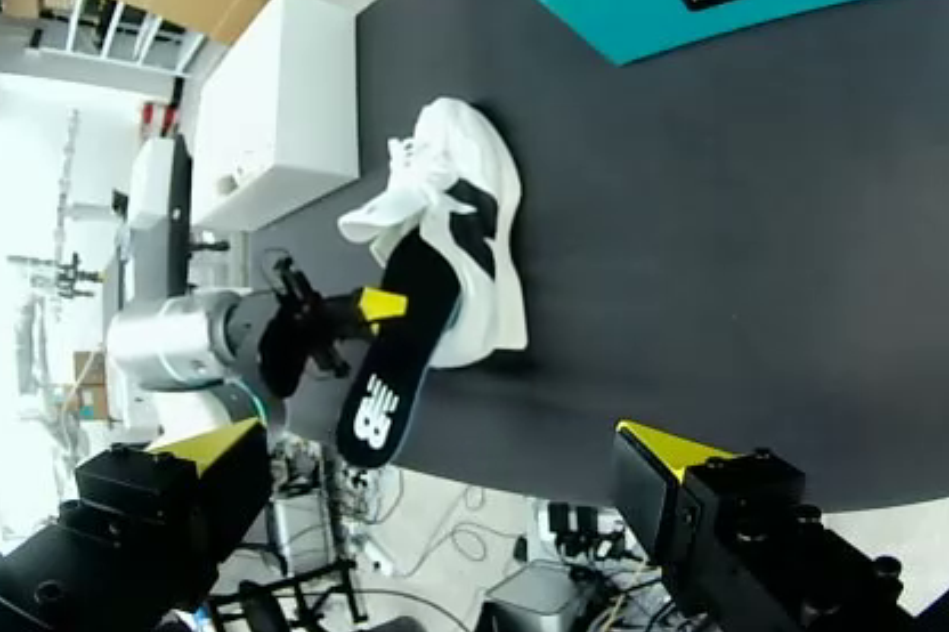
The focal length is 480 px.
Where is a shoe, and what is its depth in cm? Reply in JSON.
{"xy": [452, 190], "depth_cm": 46.7}
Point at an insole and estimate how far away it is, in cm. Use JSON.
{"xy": [382, 395], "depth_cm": 37.7}
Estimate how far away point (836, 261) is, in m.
0.276
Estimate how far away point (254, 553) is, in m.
1.878
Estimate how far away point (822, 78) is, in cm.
27.9
